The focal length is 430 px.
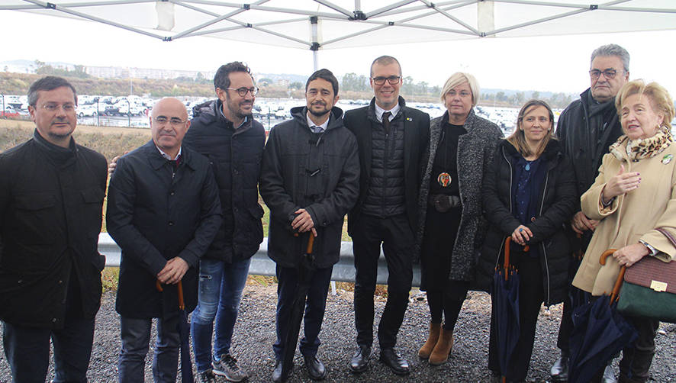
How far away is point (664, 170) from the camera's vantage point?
2406 mm

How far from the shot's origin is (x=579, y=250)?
3027 mm

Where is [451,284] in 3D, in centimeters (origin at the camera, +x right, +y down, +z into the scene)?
(84, 69, 317)

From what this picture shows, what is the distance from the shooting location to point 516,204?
2.94 metres

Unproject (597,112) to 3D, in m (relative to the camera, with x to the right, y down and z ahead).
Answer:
(1.82, -0.55, 3.00)

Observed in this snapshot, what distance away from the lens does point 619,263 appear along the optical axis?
2438 mm

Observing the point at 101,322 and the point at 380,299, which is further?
the point at 380,299

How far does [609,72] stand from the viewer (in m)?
2.98

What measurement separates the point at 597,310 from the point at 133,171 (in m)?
2.78

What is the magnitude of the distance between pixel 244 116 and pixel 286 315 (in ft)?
4.68

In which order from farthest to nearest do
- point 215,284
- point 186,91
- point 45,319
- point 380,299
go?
point 186,91
point 380,299
point 215,284
point 45,319

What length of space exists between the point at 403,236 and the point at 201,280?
4.74 ft

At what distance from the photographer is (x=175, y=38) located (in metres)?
4.49

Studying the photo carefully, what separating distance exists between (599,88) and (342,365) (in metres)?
2.74

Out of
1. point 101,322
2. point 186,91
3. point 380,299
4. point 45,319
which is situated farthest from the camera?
point 186,91

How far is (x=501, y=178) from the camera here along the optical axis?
2988mm

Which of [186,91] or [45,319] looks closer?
[45,319]

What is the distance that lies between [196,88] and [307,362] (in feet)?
68.3

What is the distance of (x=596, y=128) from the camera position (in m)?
3.00

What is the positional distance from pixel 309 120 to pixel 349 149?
1.14 ft

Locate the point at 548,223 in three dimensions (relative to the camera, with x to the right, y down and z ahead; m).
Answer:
(1.38, 0.21, 2.81)

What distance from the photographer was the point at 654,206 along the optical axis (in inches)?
95.1

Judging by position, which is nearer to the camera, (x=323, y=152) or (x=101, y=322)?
(x=323, y=152)
